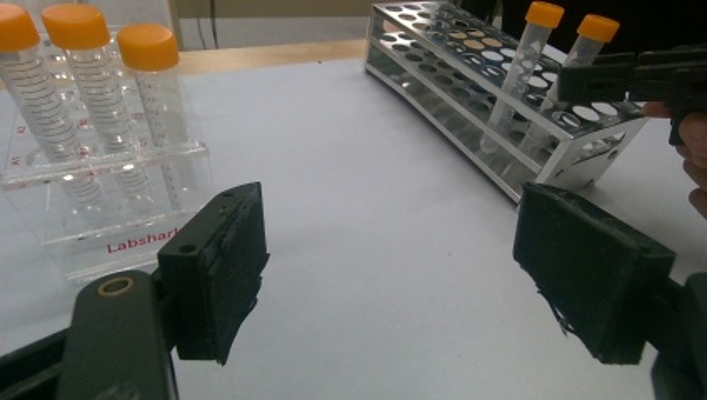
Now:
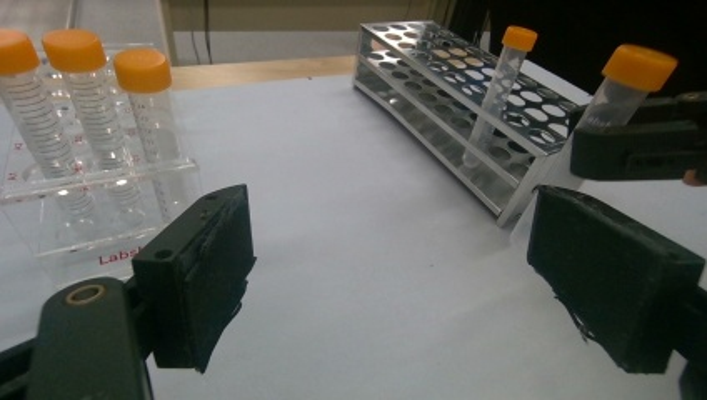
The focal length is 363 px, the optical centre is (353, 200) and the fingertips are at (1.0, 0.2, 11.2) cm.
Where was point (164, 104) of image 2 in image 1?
[171, 84]
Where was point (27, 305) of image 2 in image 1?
[35, 295]
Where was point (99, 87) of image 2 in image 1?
[103, 67]
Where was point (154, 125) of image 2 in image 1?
[161, 107]
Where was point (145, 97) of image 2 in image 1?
[152, 76]
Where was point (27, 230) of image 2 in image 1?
[32, 217]
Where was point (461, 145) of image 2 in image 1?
[478, 130]
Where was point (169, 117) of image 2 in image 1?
[177, 98]
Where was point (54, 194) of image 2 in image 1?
[59, 179]
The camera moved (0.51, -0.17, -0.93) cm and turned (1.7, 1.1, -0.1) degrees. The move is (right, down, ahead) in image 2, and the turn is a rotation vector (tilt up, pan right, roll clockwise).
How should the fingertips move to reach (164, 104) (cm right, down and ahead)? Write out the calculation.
In image 1: (171, 84)
Lens distortion: small, but the shift is too small to rely on once the turn is undone
Depth ≈ 16.2 cm
Right of the camera = (x - centre x) * depth / focal length = (164 - 353) * 16.2 / 363 = -8.4 cm
Down from the camera = (y - centre y) * depth / focal length = (104 - 200) * 16.2 / 363 = -4.3 cm
From the fingertips = (right, down, depth) - fingertips = (-8.4, -4.3, 16.2) - (1.0, 0.2, 11.2) = (-9.4, -4.5, 5.0) cm
Would the fingertips close on that exact spot? no
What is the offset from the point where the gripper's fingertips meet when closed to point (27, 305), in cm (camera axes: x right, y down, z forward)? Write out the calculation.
In image 1: (35, 295)
Lens distortion: small
Corrected for the turn = (35, 295) rotated by (-1.7, -1.1, 0.1) degrees = (20, 308)
Disparity in x = 20 - 27 = -7 px, too small to triangulate
Depth ≈ 18.8 cm
Right of the camera = (x - centre x) * depth / focal length = (27 - 353) * 18.8 / 363 = -16.9 cm
Down from the camera = (y - centre y) * depth / focal length = (305 - 200) * 18.8 / 363 = 5.4 cm
From the fingertips = (right, down, depth) - fingertips = (-16.9, 5.4, 18.8) - (1.0, 0.2, 11.2) = (-17.9, 5.2, 7.6) cm
Would the fingertips close on that exact spot? no
